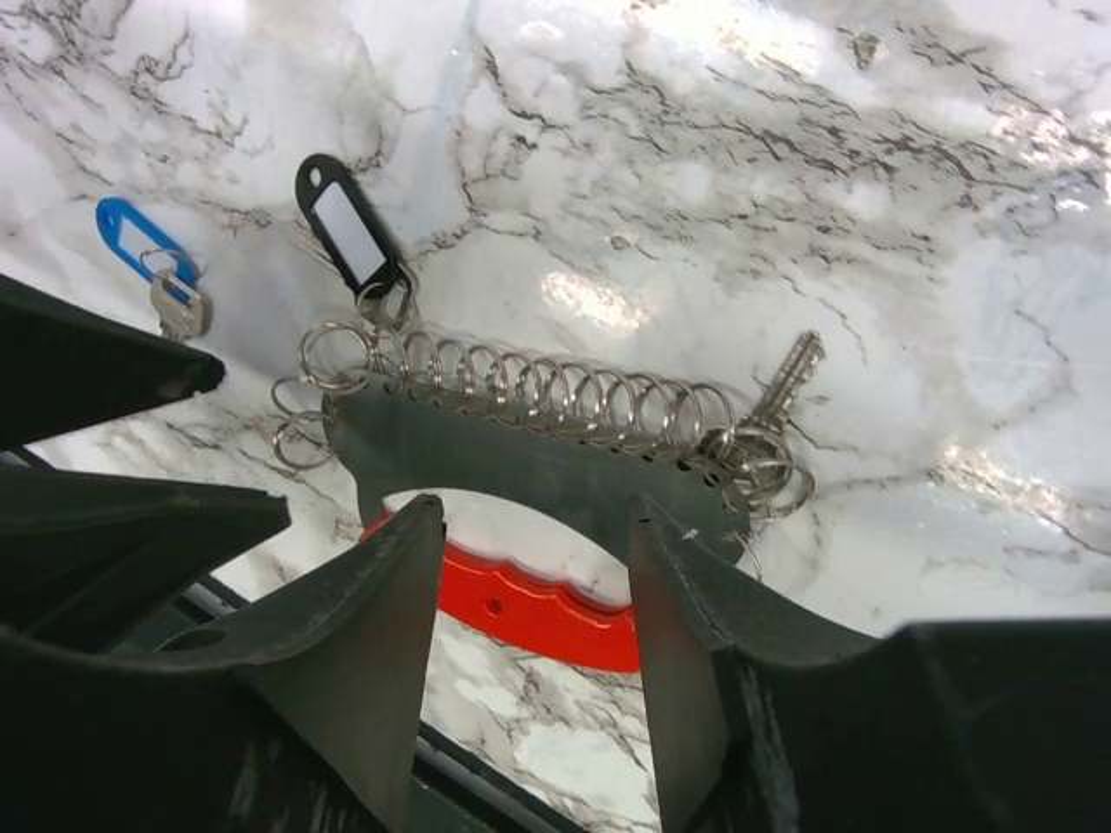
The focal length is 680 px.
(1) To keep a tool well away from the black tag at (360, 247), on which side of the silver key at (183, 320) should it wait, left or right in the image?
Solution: left
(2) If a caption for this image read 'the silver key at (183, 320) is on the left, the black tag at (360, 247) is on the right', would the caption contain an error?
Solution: no
